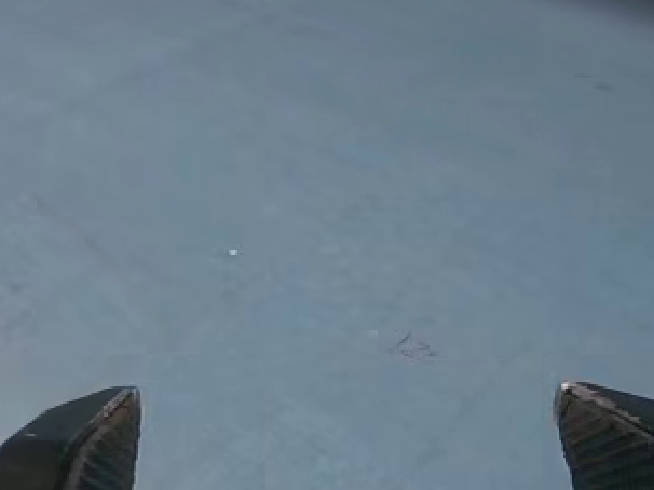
The point at (396, 298) is how far from the camera?
[A] 6.8 cm
[B] 17.8 cm
[C] 11.0 cm
[D] 28.9 cm
[D]

what is distance of the point at (391, 273) to the camera
[A] 65.7 cm
[B] 30.1 cm
[B]

In three-dimensional space, how far apart are the point at (396, 298) and the point at (376, 165)?
[A] 9.0 cm
[B] 4.2 cm
[C] 13.1 cm
[D] 6.2 cm
[A]

From the point at (104, 417), how far is the point at (221, 11)?
[A] 21.9 cm
[B] 41.6 cm
[B]

Which of the two, the point at (376, 165) or the point at (1, 273), is further from the camera?
[A] the point at (376, 165)
[B] the point at (1, 273)
[A]

Depth reading at the point at (104, 417)?
[A] 19.2 cm
[B] 9.0 cm
[B]

Is the point at (154, 98) in front of the point at (221, 11), as seen from the camera?
[A] No
[B] Yes
[B]

Based on this photo, what's the distance between the point at (154, 98) and the point at (391, 273)?
[A] 143.8 cm
[B] 67.3 cm
[C] 31.5 cm
[D] 14.8 cm
[D]

